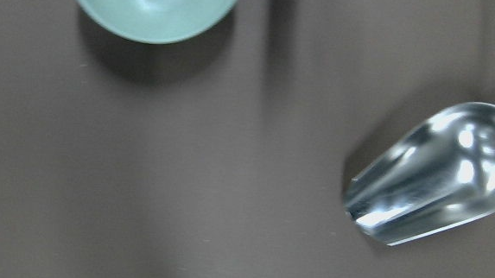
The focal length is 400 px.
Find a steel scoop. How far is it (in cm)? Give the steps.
Location: (430, 184)
Endpoints: (411, 131), (444, 230)
Apparent span = √((444 - 411)² + (230 - 131)²) = 104 px
True span ≈ 9.1 cm
Depth = focal length × true span / apparent span = 400 × 9.1 / 104 = 35.0 cm
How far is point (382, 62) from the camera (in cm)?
36.0
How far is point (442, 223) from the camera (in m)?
0.34
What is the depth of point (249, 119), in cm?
35.6
